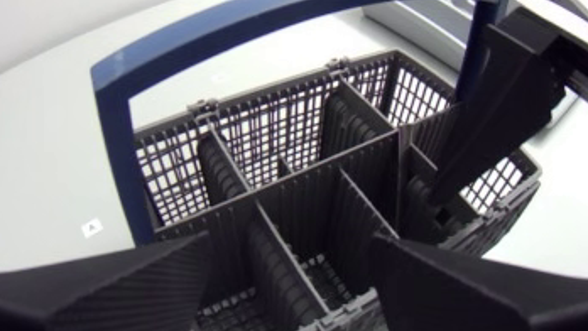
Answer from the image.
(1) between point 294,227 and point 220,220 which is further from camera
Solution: point 294,227
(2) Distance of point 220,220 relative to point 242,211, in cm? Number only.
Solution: 1.3
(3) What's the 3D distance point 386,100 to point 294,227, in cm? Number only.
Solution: 12.6
